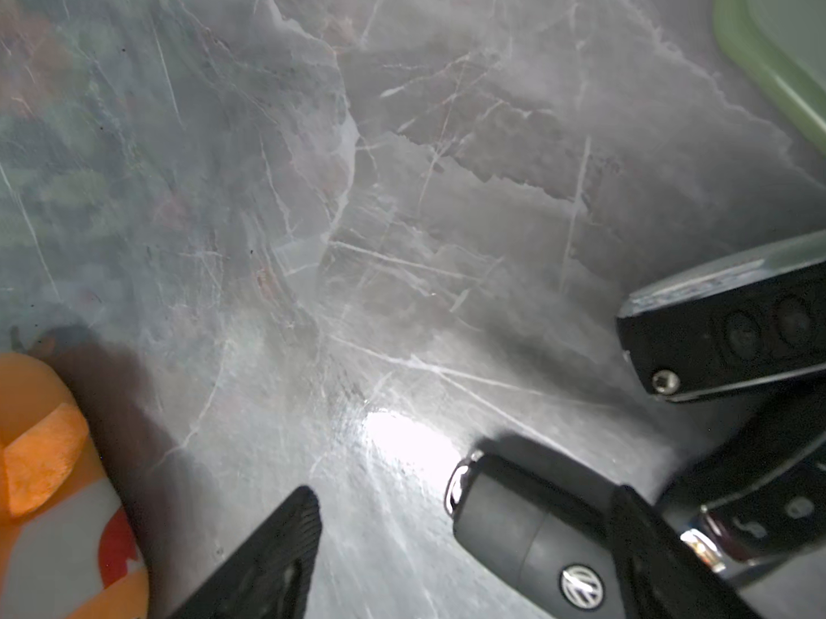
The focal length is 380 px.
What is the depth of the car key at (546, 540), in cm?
12.1
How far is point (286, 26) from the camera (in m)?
0.175
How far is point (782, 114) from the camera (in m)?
0.111
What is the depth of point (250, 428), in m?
0.186
